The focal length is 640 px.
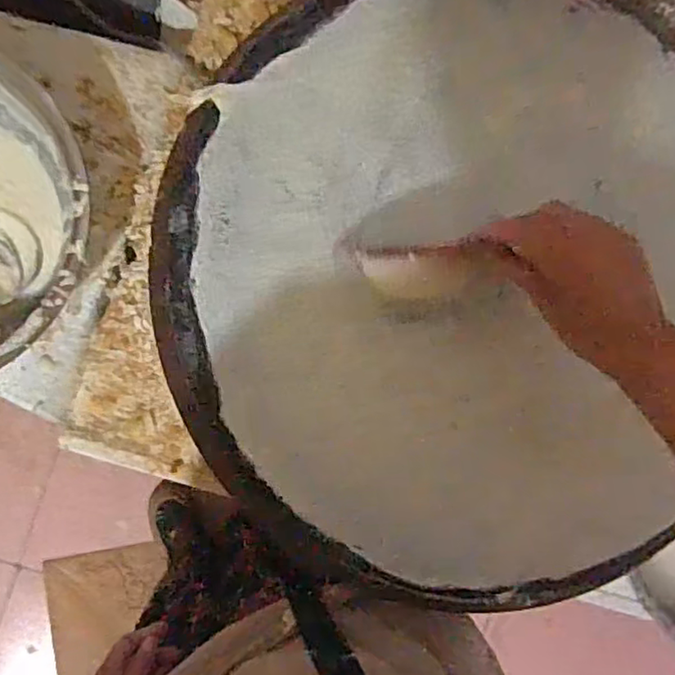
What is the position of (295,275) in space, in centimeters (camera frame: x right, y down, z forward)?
(-3.7, -4.8, 51.1)

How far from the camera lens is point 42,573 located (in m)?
1.205

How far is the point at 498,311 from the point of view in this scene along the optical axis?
0.532 meters

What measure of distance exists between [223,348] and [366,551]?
198mm

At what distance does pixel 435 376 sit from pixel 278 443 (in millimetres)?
138

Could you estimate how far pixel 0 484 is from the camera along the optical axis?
121.6cm

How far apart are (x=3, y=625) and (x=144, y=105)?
1072 mm

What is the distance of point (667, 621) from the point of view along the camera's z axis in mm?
779

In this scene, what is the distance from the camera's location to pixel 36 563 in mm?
1215

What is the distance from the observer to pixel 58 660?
121.0 cm

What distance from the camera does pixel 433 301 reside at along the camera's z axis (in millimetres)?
524

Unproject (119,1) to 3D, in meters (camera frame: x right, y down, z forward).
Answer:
(-0.337, -0.511, 0.951)

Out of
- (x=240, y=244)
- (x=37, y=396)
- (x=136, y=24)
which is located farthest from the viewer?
(x=136, y=24)

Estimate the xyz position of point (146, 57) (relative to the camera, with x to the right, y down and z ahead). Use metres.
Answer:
(-0.253, -0.363, 0.817)

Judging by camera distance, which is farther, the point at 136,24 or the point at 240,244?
the point at 136,24

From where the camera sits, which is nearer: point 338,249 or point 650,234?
point 338,249

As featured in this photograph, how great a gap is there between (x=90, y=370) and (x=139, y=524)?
62.9 cm

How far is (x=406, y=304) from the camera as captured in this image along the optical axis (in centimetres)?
52.1

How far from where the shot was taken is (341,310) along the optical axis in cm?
51.5

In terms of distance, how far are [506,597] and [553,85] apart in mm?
431

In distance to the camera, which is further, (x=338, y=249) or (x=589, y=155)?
(x=589, y=155)

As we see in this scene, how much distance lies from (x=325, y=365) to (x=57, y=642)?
3.531 ft

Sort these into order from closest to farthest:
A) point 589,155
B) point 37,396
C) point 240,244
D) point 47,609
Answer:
point 240,244
point 589,155
point 37,396
point 47,609
